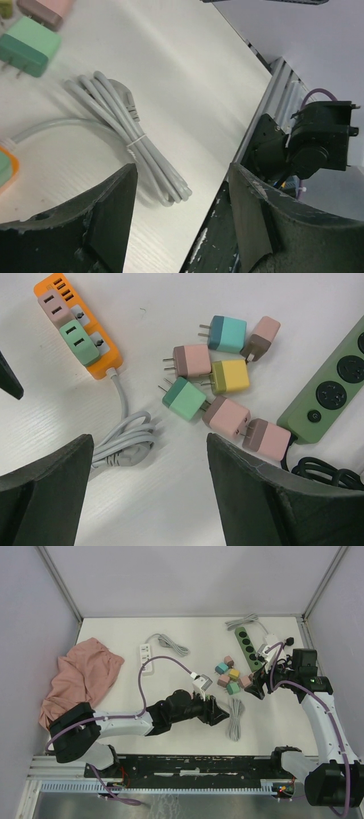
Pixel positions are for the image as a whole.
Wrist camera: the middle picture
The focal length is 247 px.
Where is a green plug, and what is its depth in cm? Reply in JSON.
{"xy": [79, 341], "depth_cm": 28.1}
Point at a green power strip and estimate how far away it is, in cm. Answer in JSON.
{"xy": [349, 370], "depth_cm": 30.8}
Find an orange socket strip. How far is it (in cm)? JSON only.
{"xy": [104, 364], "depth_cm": 32.0}
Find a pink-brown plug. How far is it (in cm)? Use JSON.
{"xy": [53, 304], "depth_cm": 28.6}
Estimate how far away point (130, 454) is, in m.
0.29
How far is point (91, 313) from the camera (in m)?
0.33
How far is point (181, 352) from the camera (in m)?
0.32
